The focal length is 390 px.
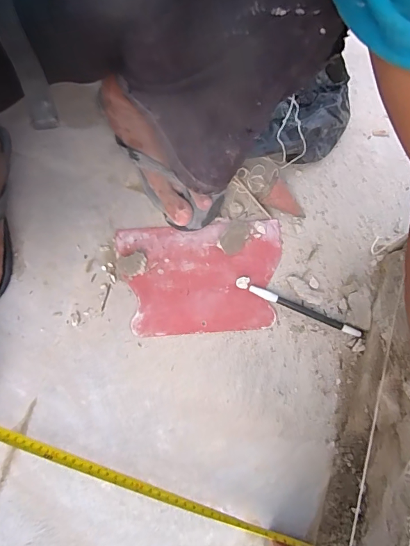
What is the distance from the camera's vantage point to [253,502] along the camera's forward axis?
43.9cm

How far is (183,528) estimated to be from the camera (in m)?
0.432

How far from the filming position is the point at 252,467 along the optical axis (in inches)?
17.66

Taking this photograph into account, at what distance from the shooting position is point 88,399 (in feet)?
1.527

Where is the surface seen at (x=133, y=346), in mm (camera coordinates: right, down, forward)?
(-89, 92, 481)

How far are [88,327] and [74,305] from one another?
0.034 metres

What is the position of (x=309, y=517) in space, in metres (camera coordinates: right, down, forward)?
(0.118, 0.275, 0.437)

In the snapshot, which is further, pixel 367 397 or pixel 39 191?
pixel 39 191

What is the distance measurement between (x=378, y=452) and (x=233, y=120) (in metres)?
0.362

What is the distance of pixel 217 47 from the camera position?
0.801 ft

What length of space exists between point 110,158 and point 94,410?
1.108ft

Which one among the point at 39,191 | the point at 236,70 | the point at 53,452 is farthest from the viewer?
the point at 39,191

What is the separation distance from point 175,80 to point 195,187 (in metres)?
0.126

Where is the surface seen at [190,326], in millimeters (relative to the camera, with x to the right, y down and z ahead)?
(-18, 67, 485)

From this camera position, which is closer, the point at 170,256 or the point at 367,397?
the point at 367,397

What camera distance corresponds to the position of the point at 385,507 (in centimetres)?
36.6

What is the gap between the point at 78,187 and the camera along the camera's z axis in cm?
54.2

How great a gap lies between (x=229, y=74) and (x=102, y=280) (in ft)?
1.028

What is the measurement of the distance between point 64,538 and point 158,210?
39.9cm

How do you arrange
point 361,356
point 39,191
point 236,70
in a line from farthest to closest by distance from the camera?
point 39,191, point 361,356, point 236,70

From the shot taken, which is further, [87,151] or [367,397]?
[87,151]

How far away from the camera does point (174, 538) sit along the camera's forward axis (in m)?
0.429

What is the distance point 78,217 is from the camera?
0.529 metres
